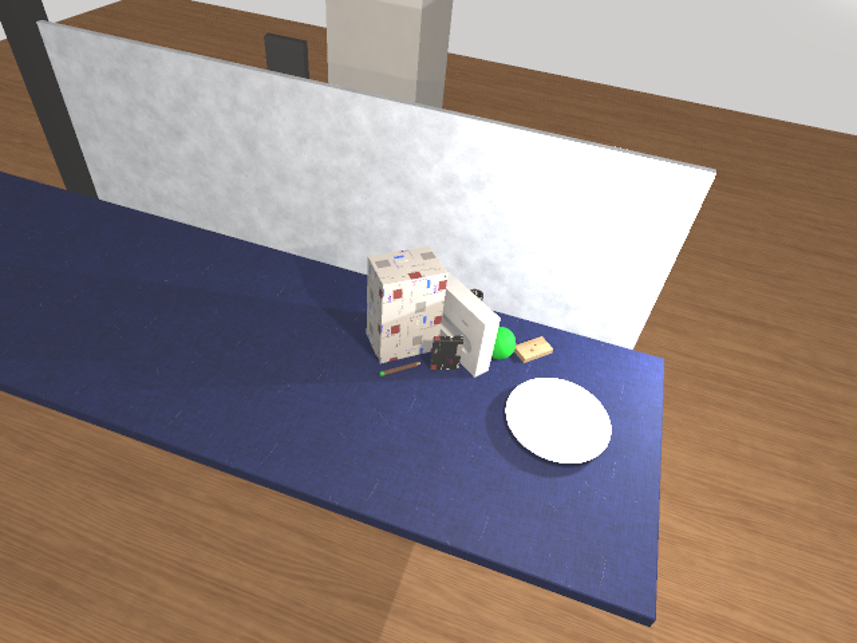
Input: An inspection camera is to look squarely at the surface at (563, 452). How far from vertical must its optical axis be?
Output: roughly 18 degrees
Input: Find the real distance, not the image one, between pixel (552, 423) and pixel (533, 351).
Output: roughly 18.0 centimetres
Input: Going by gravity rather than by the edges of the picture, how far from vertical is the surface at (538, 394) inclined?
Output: roughly 72 degrees
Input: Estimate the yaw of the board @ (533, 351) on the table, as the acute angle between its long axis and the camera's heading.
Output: roughly 58 degrees
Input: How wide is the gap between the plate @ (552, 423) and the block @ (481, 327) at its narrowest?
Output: roughly 7.4 centimetres
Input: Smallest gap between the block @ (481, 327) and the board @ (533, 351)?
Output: roughly 8.0 centimetres
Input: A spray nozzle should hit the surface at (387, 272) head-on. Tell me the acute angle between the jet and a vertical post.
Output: roughly 0 degrees
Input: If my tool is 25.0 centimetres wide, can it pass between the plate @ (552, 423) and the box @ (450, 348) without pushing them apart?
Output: nope
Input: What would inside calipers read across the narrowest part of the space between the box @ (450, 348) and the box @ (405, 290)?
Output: roughly 3.5 centimetres
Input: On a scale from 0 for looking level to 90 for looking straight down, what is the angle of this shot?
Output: roughly 43 degrees
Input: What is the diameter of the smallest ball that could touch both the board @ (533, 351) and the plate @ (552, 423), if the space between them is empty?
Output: roughly 5.9 centimetres
